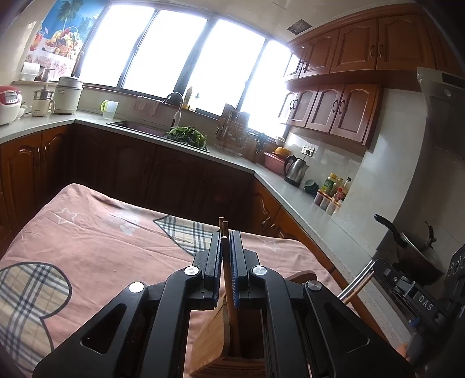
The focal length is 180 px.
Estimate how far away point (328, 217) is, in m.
0.898
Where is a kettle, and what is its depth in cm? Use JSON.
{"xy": [294, 174], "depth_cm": 139.5}
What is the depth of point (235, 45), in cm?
151.9
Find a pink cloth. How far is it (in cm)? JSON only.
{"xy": [105, 243], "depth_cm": 28.9}
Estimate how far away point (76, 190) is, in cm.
36.7
